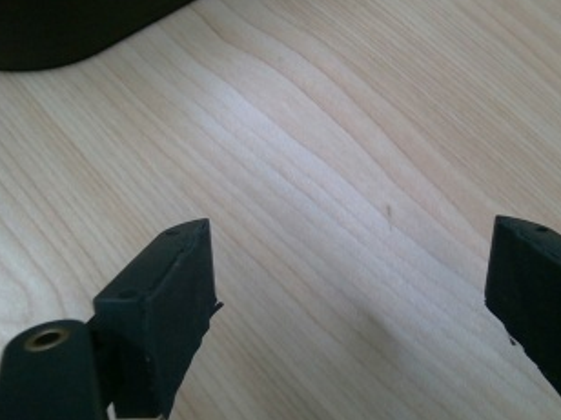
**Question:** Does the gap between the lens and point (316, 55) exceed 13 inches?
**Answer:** No.

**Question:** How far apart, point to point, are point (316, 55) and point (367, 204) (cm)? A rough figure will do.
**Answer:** About 7 centimeters.

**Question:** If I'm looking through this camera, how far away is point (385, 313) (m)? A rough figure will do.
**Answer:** About 0.13 meters.

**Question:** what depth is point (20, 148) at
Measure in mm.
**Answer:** About 137 millimeters.

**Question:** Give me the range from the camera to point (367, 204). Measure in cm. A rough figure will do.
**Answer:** About 14 centimeters.

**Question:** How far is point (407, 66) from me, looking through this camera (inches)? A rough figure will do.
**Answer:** About 7 inches.

